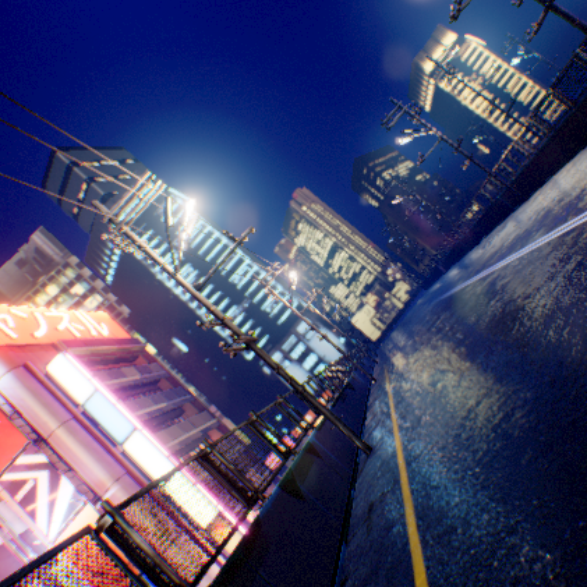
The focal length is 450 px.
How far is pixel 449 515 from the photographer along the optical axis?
4.39m

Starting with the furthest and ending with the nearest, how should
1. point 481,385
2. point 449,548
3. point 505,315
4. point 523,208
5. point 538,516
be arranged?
point 523,208
point 505,315
point 481,385
point 449,548
point 538,516

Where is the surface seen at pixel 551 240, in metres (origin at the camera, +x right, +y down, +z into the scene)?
(5.81, -1.19, 9.30)

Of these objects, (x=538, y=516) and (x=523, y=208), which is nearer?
(x=538, y=516)

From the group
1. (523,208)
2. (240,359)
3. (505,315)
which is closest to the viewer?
(505,315)

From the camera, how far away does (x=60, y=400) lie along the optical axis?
28.7 metres

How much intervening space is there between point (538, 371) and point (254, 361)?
76.9m

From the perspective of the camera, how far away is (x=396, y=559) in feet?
15.9

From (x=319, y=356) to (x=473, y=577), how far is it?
248ft

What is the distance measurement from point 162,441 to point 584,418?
32265mm

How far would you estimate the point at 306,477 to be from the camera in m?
8.56

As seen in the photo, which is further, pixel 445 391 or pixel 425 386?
pixel 425 386

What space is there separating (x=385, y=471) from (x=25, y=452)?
82.1 feet

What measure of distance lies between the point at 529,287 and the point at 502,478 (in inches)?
206

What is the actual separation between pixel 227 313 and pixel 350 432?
72192 millimetres

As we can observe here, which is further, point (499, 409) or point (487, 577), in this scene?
point (499, 409)

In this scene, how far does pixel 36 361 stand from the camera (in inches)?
1207

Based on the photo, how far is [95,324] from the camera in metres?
40.5

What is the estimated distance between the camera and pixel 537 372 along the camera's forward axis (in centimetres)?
481

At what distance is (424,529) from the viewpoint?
4.73m

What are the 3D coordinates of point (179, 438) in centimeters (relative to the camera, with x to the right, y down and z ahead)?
(-788, 1021, 3423)

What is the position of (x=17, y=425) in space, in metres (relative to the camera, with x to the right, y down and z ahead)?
(-14.67, 7.02, 27.07)

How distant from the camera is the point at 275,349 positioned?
262ft
